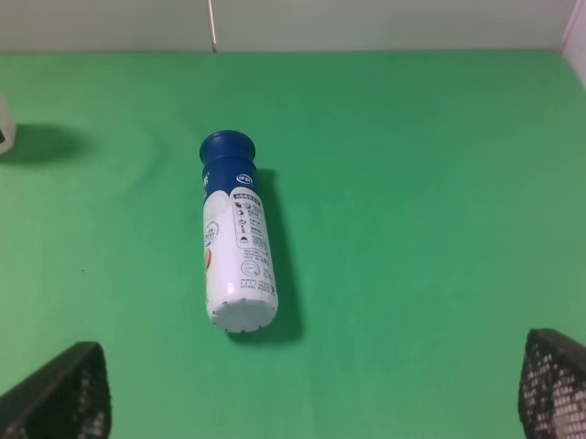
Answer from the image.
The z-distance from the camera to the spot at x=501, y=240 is 0.464 m.
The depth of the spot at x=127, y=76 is 0.613 m.
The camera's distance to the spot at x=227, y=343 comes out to 0.393 m.
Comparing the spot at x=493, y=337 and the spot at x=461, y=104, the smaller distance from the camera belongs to the spot at x=493, y=337.
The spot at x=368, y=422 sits 0.355 m from the camera.
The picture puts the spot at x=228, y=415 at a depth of 0.358 m.
